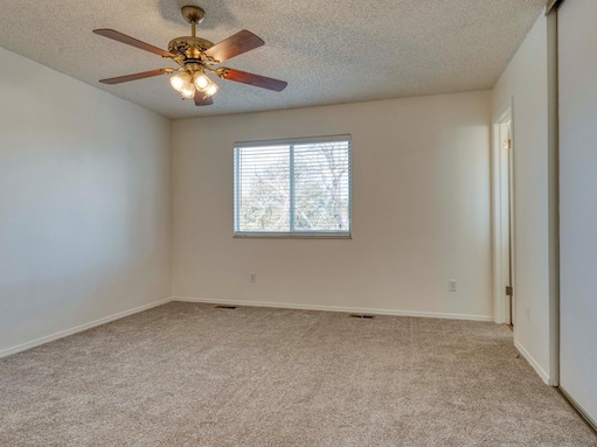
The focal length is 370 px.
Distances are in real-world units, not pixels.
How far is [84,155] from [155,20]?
185cm

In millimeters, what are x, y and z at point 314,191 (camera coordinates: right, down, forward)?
(202, -389, 4495)

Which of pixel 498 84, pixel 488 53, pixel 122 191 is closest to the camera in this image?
pixel 488 53

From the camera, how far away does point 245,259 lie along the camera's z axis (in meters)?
4.76

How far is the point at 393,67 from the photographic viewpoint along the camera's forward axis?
10.8 feet

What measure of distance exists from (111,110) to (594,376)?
467 cm

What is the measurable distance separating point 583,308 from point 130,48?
11.7 feet

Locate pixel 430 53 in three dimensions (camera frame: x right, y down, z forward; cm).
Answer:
(109, -141, 300)

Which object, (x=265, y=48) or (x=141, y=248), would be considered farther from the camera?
(x=141, y=248)

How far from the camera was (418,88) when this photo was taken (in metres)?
3.82

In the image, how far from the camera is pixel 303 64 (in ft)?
10.6

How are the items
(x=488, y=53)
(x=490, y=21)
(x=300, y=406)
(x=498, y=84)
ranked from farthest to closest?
1. (x=498, y=84)
2. (x=488, y=53)
3. (x=490, y=21)
4. (x=300, y=406)

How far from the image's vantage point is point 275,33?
8.81 feet

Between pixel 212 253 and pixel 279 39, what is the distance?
9.75 feet

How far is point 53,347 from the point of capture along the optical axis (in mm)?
3184

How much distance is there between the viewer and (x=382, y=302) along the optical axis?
424 cm

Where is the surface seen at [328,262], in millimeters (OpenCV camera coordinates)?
(369, 466, 4430)

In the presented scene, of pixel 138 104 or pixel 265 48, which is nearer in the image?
pixel 265 48

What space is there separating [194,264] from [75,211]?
171 centimetres

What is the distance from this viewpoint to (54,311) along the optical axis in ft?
11.2

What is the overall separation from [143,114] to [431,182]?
3.56 m

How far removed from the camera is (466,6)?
7.66 ft

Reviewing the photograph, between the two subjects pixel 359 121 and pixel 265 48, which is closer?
pixel 265 48
